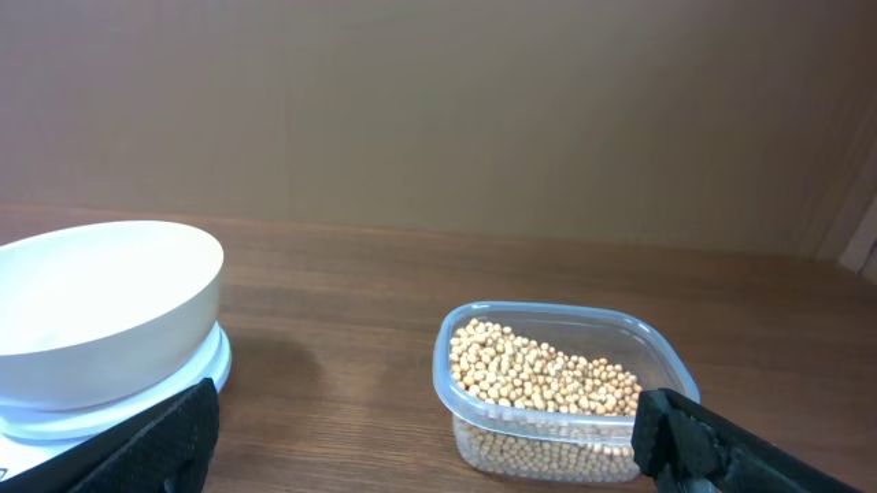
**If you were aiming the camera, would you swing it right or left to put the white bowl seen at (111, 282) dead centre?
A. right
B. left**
B

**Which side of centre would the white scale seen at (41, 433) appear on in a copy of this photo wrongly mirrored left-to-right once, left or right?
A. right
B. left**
A

